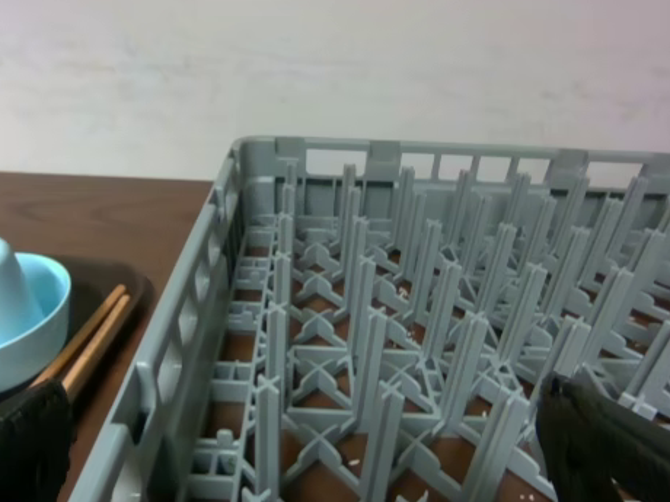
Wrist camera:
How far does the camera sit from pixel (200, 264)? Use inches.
Roughly 11.6 in from the viewpoint.

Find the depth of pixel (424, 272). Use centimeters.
Close to 36.8 cm.

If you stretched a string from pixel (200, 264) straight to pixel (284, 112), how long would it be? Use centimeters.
That's roughly 32.5 cm.

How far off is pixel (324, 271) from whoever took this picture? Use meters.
It's 0.437 m away.

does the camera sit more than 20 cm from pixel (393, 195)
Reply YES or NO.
YES

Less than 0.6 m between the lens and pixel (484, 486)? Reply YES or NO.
YES

